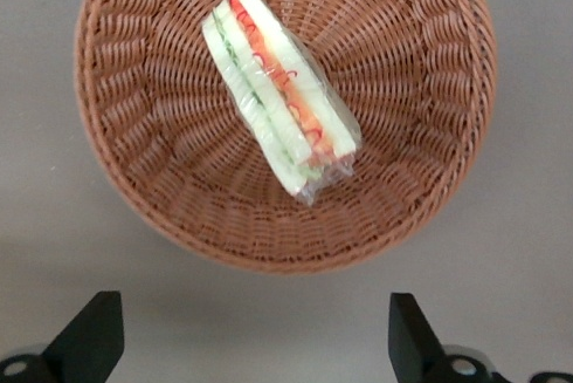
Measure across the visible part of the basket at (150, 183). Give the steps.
Real size ≈ 28.6 cm
Edge pixels: (75, 69), (495, 69)
Size in the image = 495 - 75 = 420 px
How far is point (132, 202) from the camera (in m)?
0.35
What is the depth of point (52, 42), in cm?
36.1
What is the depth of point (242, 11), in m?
0.30
